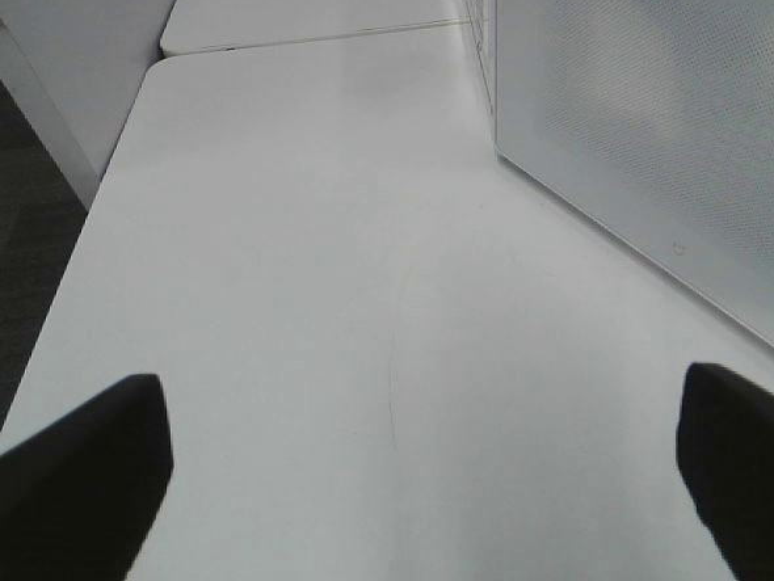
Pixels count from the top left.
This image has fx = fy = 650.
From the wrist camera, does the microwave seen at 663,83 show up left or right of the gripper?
right
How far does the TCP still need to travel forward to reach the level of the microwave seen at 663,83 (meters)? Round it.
0.27 m
